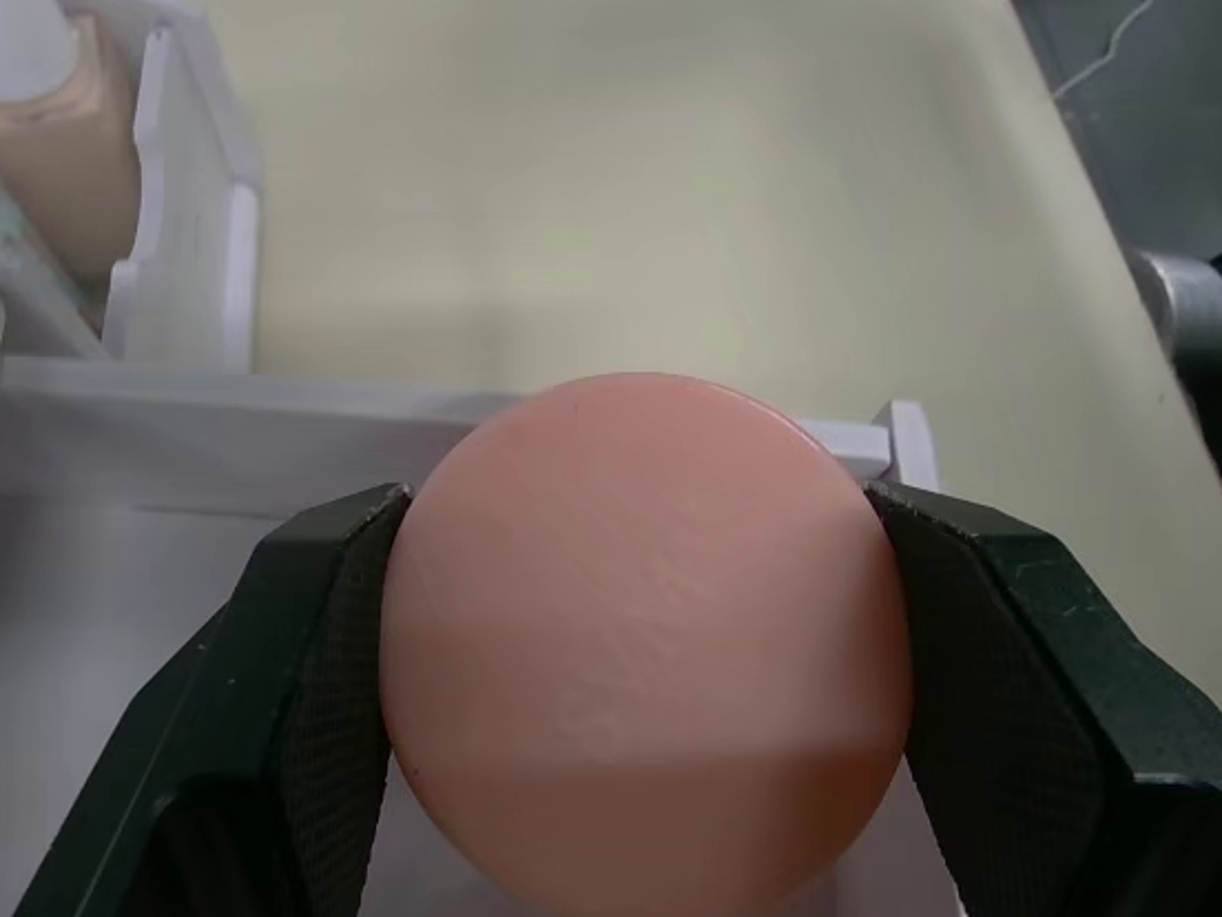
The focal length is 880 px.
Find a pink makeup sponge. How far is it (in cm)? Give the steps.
Location: (649, 676)
Opposite edges: (381, 653), (908, 653)
Apparent size = 908 − 381 = 527 px
Actual size ≈ 4.9 cm
Distance from the camera = focal length × actual size / apparent size = 880 × 4.9 / 527 = 8.2 cm
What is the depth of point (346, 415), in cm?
11.8
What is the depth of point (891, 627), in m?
0.081
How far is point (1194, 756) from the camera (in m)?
0.054
